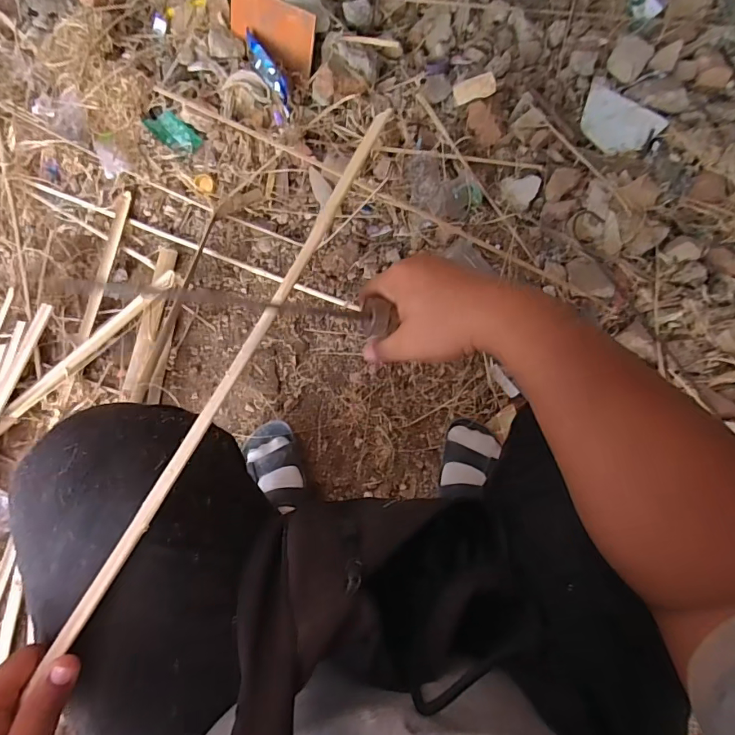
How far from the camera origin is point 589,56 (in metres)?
0.947

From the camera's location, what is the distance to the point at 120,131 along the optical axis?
2.910 feet

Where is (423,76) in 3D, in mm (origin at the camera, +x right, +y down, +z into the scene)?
(112, -587, 916)

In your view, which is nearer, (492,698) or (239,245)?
(492,698)

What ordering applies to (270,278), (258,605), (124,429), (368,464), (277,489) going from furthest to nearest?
(270,278), (368,464), (277,489), (124,429), (258,605)

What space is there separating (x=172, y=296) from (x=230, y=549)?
0.587 m

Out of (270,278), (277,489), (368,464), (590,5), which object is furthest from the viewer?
(590,5)

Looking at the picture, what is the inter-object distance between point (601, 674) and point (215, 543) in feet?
0.954

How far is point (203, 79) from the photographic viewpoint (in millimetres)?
903

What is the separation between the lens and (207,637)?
0.334 m

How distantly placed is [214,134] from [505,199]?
0.585m

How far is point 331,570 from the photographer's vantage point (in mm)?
301

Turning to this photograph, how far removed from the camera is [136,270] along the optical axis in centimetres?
89.0

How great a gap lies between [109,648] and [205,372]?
0.542m

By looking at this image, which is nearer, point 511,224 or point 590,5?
point 511,224

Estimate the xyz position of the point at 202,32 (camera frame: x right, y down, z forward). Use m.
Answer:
(-0.344, -0.696, 0.944)

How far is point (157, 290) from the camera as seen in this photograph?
0.812 metres

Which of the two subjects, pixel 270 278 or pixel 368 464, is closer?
pixel 368 464

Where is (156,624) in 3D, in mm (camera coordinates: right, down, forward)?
(-150, 183, 323)

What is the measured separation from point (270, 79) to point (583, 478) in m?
0.929

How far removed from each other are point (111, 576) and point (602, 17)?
4.400ft

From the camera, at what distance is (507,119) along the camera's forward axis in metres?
0.910

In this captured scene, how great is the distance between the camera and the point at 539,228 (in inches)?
34.48
